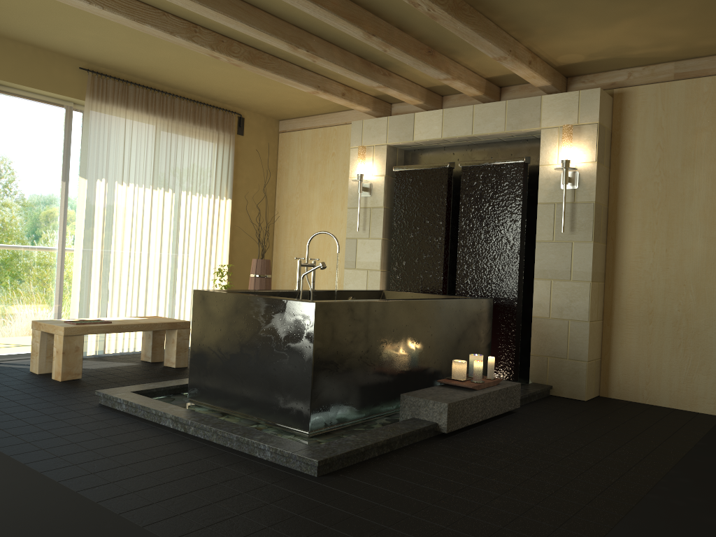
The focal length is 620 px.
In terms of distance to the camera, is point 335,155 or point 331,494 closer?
point 331,494

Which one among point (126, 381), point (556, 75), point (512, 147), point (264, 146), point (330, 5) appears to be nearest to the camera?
point (330, 5)

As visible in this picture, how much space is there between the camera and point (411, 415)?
366cm

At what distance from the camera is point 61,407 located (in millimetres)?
3779

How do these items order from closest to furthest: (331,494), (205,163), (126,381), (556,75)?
(331,494) < (126,381) < (556,75) < (205,163)

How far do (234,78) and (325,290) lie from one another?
7.73 ft

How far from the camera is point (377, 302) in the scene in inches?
149

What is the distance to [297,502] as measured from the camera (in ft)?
8.13

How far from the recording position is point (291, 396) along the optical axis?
3419mm

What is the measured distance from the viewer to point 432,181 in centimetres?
573

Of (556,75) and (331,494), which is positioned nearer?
(331,494)

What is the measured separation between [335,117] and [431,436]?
4.29m

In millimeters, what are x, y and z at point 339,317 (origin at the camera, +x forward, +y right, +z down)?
(3497, -105, 331)

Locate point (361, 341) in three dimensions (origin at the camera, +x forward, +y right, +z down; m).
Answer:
(3.66, 0.02, 0.49)

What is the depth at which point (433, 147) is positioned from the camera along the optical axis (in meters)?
6.08

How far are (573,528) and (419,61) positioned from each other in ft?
11.2

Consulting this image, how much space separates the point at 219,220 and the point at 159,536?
490cm

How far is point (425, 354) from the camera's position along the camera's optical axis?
4.22m

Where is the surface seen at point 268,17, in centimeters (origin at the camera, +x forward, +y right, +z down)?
(424, -61, -165)

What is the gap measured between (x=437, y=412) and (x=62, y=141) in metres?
4.21

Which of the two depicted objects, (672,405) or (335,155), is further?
(335,155)

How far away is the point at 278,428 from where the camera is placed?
138 inches

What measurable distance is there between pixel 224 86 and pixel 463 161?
247cm
